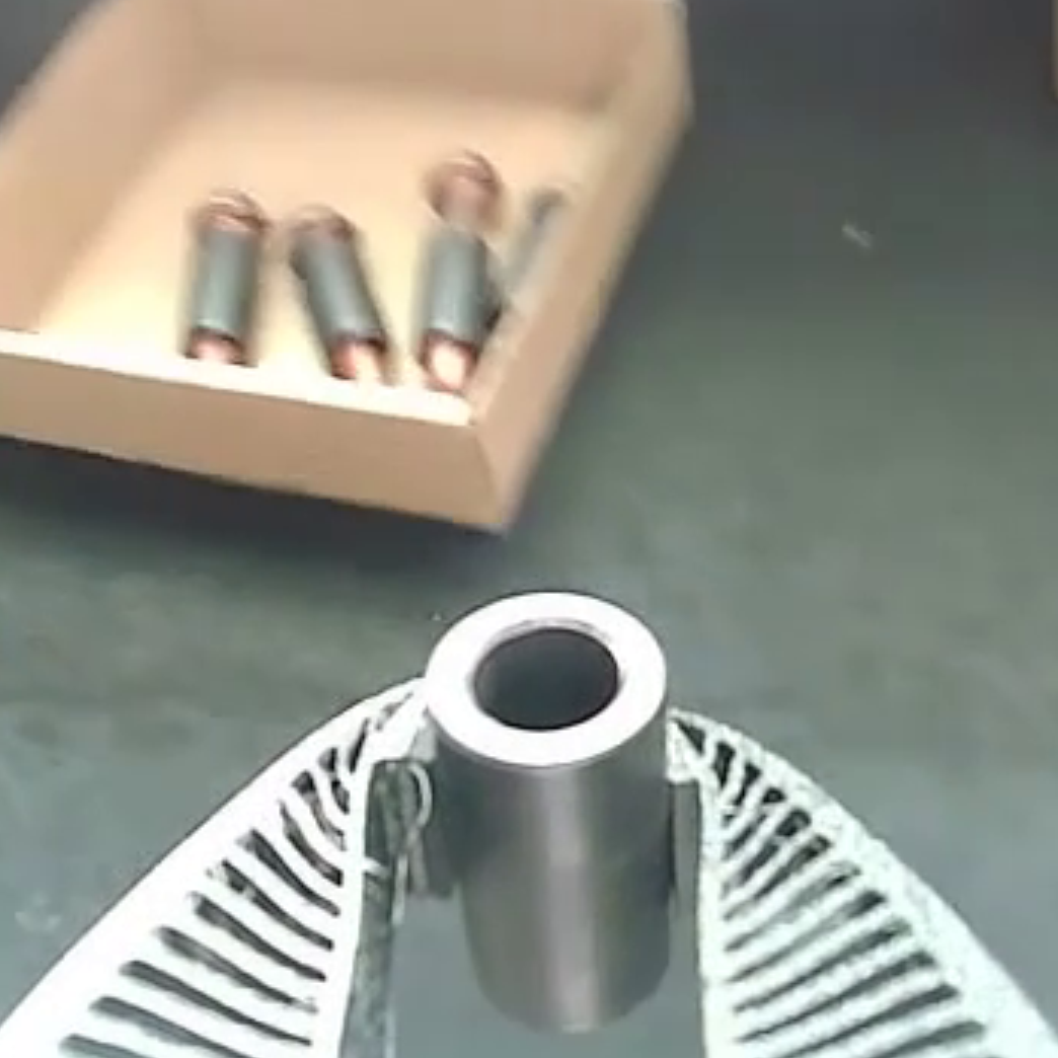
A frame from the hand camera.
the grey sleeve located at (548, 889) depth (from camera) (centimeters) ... 11.9
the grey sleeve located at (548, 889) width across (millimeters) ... 21
